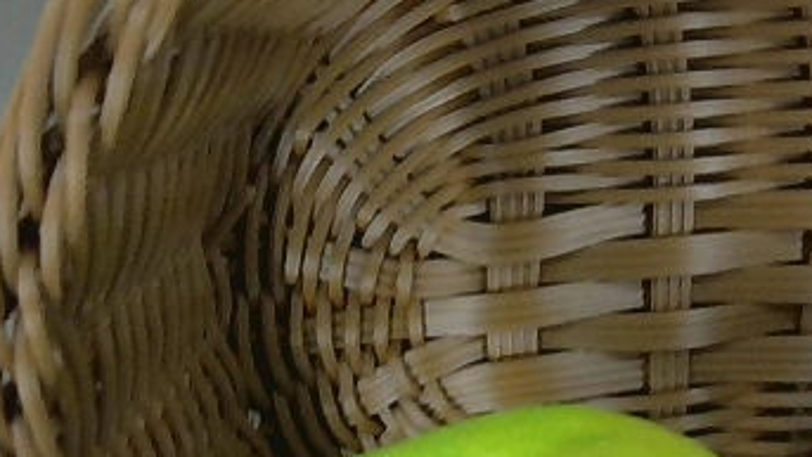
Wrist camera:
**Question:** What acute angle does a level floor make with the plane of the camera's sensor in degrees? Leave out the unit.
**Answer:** 14

